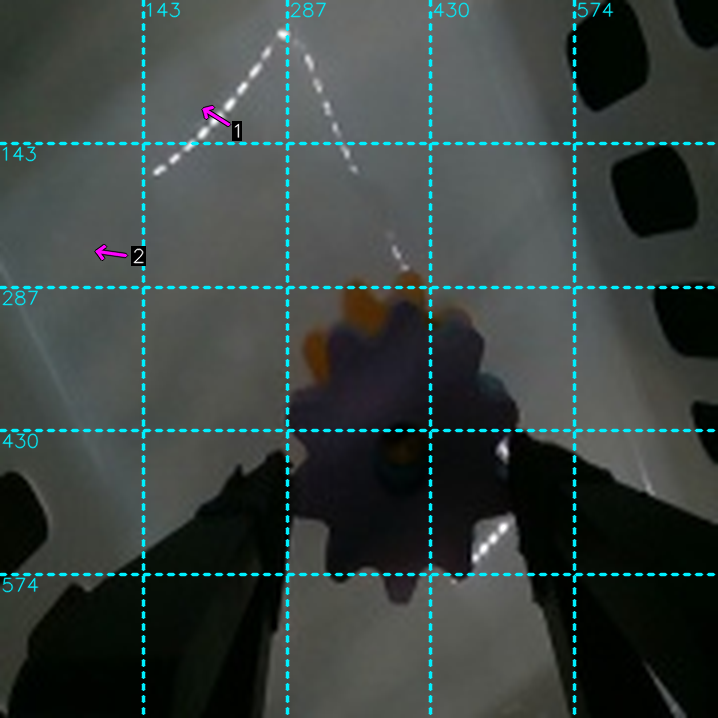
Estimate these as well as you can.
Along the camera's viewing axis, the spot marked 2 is 18.0 cm out.
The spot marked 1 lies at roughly 17.8 cm from the camera.
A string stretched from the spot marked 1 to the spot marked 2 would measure 4.3 cm.
